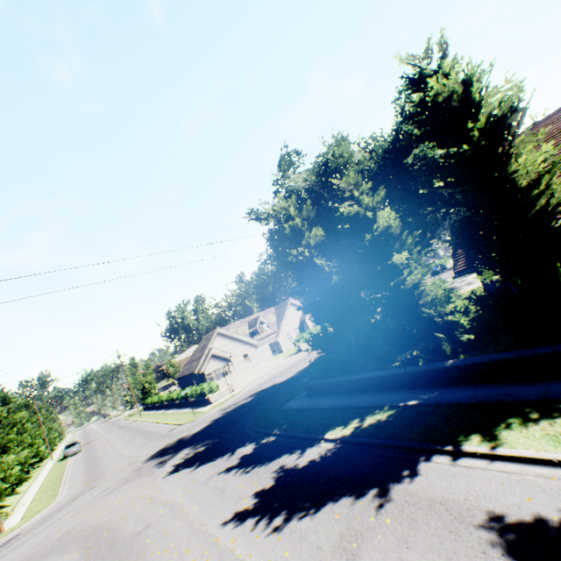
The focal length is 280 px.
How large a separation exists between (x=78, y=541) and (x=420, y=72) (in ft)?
70.5

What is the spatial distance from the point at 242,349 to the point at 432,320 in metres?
34.5

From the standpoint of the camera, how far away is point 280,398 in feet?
59.5

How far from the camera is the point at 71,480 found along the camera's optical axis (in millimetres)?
23328

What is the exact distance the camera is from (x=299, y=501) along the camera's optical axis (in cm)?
750

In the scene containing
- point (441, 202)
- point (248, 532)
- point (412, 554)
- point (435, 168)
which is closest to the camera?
point (412, 554)

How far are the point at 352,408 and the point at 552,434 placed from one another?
6.62 metres

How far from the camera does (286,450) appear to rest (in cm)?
1087

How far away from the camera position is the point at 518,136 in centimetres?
1355

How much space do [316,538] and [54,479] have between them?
3291 centimetres

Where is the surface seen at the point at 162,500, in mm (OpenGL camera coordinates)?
(-4827, -8990, -11484)

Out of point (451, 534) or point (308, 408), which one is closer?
point (451, 534)

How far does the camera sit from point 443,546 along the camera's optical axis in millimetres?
4699

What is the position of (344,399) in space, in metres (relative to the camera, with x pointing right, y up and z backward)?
(2.94, -5.50, -12.98)

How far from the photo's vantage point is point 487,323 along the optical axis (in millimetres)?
14422

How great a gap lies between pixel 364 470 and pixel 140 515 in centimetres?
940

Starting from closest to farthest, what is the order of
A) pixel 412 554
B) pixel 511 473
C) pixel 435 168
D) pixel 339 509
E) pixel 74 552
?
pixel 412 554 → pixel 511 473 → pixel 339 509 → pixel 435 168 → pixel 74 552

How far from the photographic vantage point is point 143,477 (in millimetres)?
15516

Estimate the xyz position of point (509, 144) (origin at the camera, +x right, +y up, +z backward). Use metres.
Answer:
(6.93, 4.12, -8.48)

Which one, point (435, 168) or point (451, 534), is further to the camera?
point (435, 168)

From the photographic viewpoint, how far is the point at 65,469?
1170 inches

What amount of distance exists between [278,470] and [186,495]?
4238 millimetres

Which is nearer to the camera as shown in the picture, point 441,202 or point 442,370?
point 442,370
